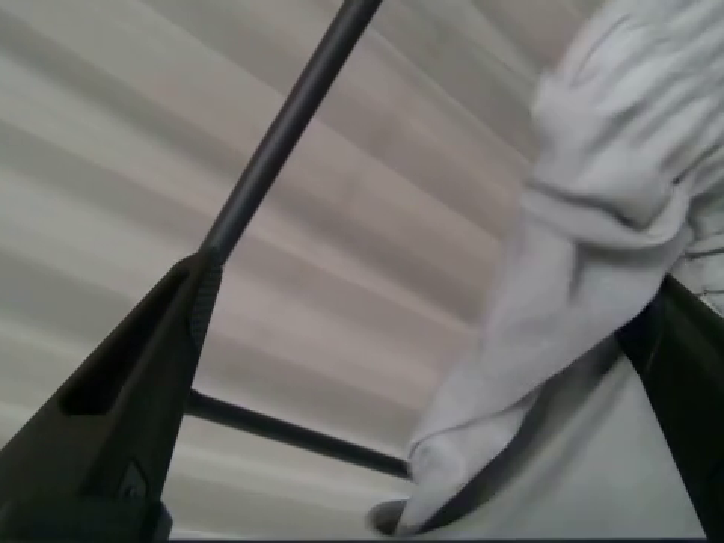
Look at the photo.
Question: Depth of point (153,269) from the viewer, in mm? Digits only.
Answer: 964

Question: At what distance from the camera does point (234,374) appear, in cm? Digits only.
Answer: 117.7

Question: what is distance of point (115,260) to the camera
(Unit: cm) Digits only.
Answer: 93.7

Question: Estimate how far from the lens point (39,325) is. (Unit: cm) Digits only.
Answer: 91.4

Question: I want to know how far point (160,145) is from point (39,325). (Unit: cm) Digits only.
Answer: 40.8

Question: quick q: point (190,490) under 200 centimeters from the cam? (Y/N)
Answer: Y.

